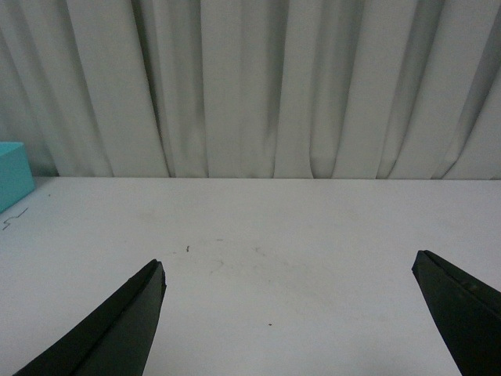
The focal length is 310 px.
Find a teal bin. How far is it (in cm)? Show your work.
Location: (16, 184)
Edge pixels: (17, 142), (17, 201)
Span in pixels = 201 − 142 = 59 px
Actual span ≈ 11.4 cm
Depth = focal length × actual span ÷ span in pixels = 310 × 11.4 ÷ 59 = 59.9 cm
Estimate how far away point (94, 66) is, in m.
0.542
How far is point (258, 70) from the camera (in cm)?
55.2
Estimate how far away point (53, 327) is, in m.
0.378
